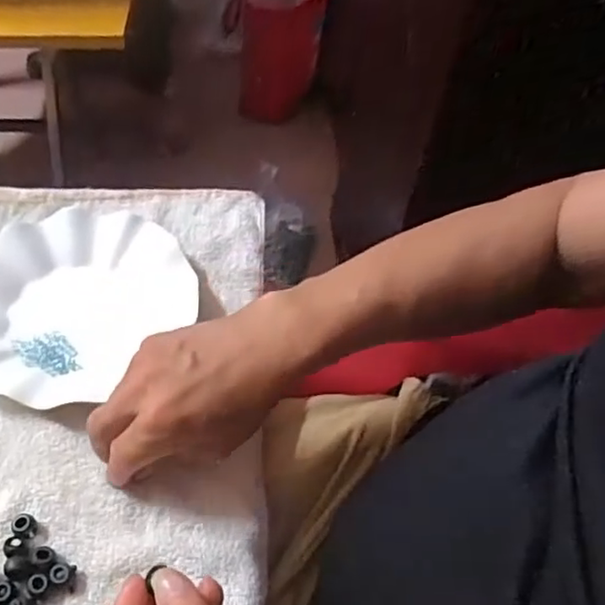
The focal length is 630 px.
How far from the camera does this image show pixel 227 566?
359mm

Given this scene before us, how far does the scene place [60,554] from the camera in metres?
0.351

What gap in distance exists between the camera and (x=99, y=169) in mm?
1472

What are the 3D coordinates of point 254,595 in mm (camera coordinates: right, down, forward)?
(-28, 176, 353)

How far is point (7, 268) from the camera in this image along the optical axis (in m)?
0.483

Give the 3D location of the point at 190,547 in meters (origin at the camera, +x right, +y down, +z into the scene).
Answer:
(-0.068, 0.151, 0.362)

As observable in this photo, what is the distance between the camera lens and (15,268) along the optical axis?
487mm

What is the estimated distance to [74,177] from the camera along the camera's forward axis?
1.455 meters

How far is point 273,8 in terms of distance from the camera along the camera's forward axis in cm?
141.2

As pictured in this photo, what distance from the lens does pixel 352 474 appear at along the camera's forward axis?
1.514 feet

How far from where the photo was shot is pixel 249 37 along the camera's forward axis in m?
1.415

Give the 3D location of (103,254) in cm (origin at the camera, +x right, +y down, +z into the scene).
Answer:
(-16.4, -3.7, 51.4)
